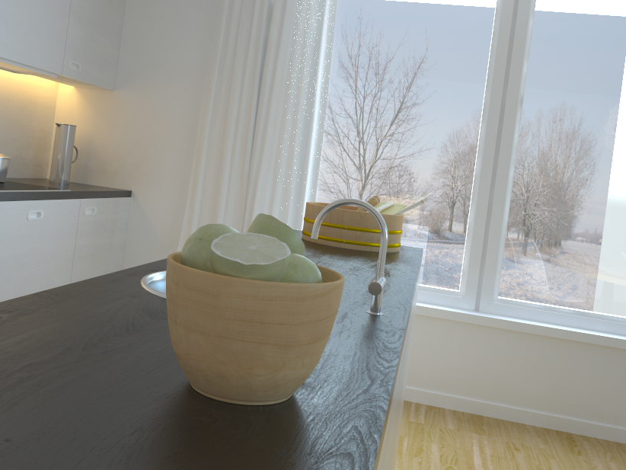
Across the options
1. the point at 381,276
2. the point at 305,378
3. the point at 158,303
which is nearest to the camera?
the point at 305,378

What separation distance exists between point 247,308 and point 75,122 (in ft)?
12.6

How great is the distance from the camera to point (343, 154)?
3957 millimetres

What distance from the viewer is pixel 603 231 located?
147 inches

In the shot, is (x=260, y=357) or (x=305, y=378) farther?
(x=305, y=378)

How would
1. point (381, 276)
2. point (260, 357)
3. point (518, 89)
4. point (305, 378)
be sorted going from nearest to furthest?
point (260, 357) < point (305, 378) < point (381, 276) < point (518, 89)

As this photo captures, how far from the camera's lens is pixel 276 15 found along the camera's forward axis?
379 centimetres

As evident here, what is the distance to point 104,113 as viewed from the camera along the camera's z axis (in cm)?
411

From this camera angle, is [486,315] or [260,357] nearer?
[260,357]

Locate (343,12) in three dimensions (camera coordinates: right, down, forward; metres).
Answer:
(0.18, -1.31, 3.90)

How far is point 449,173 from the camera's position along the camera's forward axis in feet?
12.7

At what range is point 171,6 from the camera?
3.99 metres

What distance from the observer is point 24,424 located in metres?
0.61

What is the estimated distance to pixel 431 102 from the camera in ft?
12.6

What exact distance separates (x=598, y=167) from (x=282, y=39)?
6.19 feet

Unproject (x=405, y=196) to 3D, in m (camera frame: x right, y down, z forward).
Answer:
(0.53, -0.22, 3.91)

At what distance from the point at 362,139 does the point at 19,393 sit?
3.38 m

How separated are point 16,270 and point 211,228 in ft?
8.59

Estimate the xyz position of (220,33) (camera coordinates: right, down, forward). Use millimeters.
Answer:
(-544, -1182, 3869)

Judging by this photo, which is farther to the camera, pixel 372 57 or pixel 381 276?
pixel 372 57

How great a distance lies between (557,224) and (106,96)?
2.77 m

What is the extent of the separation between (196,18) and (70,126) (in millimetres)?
995

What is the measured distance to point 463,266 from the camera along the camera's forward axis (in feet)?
12.7
